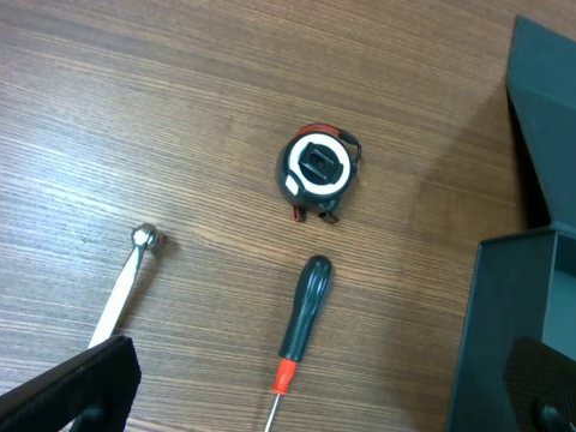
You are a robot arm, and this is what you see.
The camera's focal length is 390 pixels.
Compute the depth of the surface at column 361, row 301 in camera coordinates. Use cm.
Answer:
29.9 cm
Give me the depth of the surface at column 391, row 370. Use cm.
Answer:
29.3 cm
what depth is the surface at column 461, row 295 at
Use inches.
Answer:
12.3 in
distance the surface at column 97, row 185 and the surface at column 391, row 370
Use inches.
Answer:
10.1 in
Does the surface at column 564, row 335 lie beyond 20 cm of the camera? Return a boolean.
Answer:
true
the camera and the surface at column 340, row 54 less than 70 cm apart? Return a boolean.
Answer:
true
